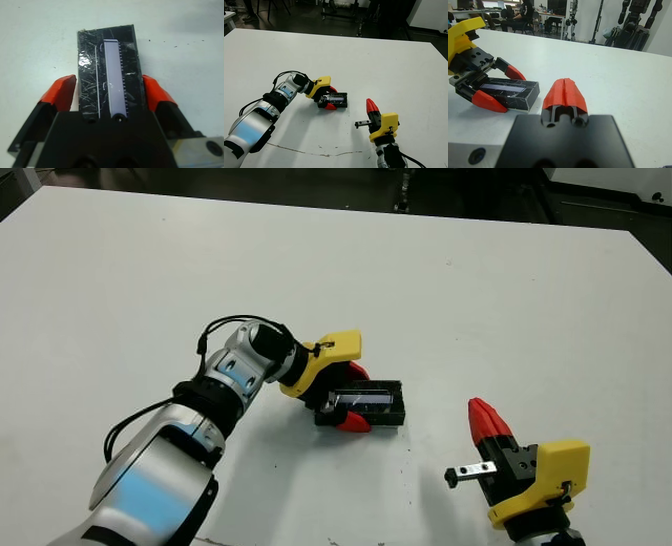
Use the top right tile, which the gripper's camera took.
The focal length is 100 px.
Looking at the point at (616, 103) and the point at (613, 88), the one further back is the point at (613, 88).
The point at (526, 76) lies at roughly 0.23 m from the camera.
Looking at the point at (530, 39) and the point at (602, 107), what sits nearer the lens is the point at (602, 107).
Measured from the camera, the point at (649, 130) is 0.15 m away.
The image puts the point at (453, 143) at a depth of 0.11 m.
